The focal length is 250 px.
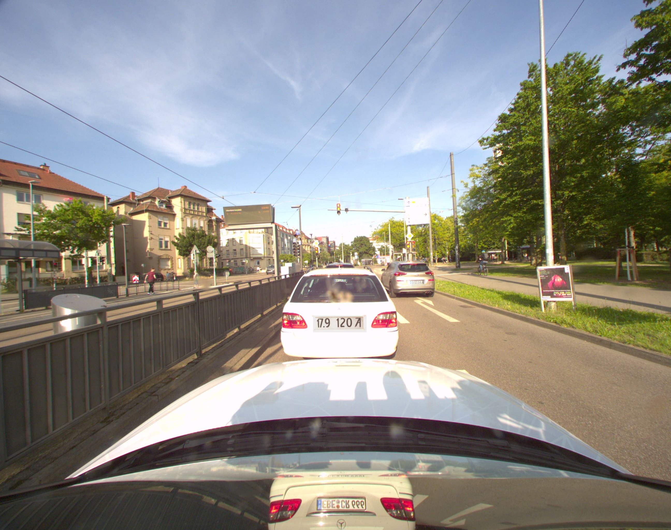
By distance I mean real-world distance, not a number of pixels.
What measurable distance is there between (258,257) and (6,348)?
235ft

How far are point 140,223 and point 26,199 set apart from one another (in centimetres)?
1358

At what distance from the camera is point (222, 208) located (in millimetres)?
8525

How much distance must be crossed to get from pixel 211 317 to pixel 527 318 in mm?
7165

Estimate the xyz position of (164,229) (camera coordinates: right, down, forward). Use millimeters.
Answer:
(-32484, -6182, 46343)

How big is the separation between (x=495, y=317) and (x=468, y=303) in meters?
2.47

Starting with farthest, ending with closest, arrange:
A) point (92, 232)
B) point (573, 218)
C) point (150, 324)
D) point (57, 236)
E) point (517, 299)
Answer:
point (92, 232) → point (57, 236) → point (573, 218) → point (517, 299) → point (150, 324)

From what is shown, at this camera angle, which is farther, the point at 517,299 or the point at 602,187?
the point at 602,187

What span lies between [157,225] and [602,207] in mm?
56452

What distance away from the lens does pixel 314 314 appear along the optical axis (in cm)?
342

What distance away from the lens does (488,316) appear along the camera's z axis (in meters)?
6.94

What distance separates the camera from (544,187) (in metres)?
6.64

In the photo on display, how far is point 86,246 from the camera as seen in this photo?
29.2 metres

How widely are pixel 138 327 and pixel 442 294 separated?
11.3 meters

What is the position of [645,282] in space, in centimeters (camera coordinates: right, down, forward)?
(1228, 76, 1010)

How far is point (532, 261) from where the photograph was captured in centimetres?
2893

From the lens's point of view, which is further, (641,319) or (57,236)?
(57,236)

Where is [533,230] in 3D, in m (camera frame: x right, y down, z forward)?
(11.77, -1.98, 15.33)

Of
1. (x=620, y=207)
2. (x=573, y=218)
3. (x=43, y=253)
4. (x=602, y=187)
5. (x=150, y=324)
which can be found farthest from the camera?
(x=573, y=218)

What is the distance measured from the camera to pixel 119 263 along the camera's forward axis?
4587cm

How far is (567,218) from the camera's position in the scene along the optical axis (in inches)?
592

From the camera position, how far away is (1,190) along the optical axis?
97.7 ft
